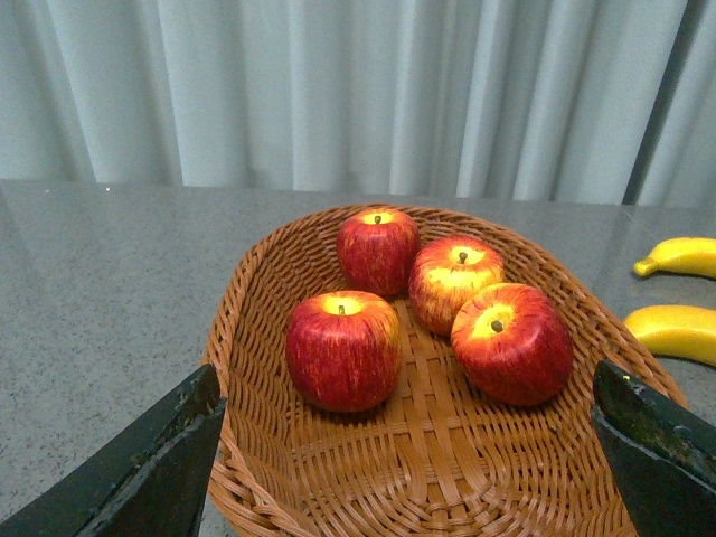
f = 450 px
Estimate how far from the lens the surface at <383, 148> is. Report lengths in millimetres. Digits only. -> 653
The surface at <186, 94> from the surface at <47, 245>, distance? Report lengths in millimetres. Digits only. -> 261
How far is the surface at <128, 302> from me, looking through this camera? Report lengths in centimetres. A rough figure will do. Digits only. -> 39
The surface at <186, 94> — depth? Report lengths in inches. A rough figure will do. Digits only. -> 23
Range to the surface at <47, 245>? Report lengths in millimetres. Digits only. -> 488
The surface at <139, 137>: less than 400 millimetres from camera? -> No
